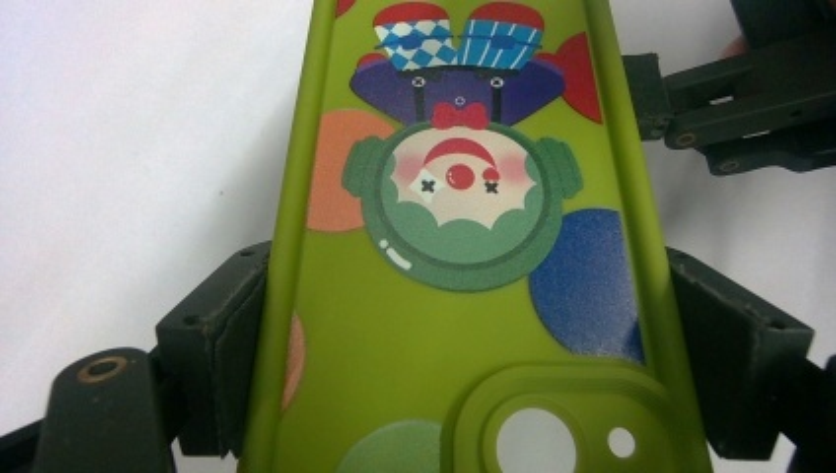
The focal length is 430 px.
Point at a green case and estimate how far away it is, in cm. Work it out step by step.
Pixel: (472, 349)
Edges: (275, 236), (661, 236)
Size in the image = 661 − 275 = 386 px
Real size ≈ 6.6 cm
Distance = focal length × real size ÷ size in the image = 430 × 6.6 ÷ 386 = 7.4 cm
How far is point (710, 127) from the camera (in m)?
0.109
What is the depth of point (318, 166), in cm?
8.0
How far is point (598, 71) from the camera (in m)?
0.085
